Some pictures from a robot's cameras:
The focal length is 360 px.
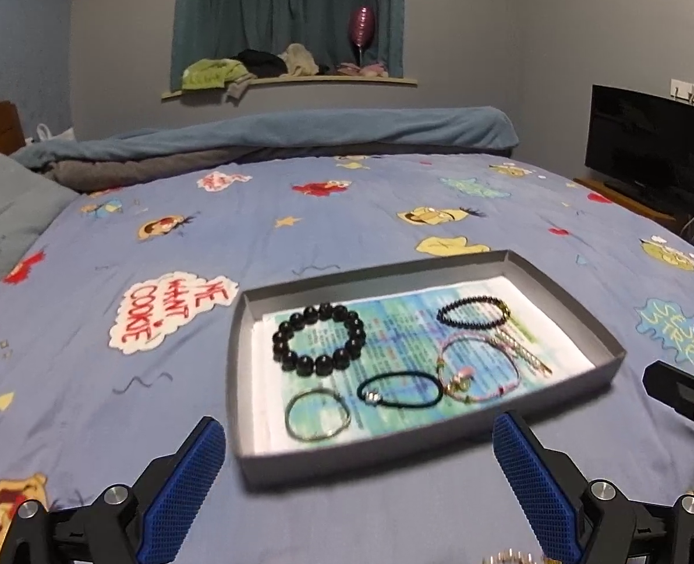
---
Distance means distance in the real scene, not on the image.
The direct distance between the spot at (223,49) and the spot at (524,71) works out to 2.14 m.
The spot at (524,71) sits 1.89 m from the camera.
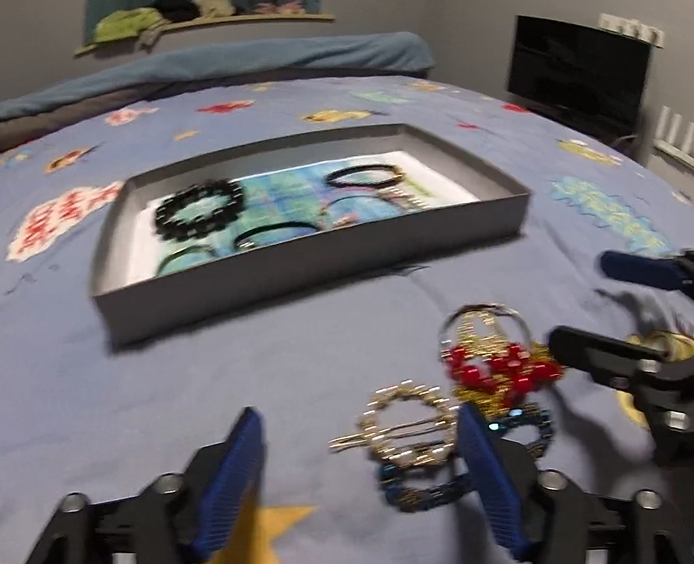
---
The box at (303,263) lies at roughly 0.19 m from the camera.
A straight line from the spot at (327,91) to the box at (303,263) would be 0.77 m long.
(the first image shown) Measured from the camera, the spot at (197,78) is 1.79 m away.
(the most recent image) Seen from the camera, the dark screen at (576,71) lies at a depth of 1.12 m.
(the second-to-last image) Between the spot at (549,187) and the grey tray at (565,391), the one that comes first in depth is the grey tray at (565,391).
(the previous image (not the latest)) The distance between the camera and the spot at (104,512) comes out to 0.05 m.
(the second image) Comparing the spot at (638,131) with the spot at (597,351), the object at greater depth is the spot at (638,131).
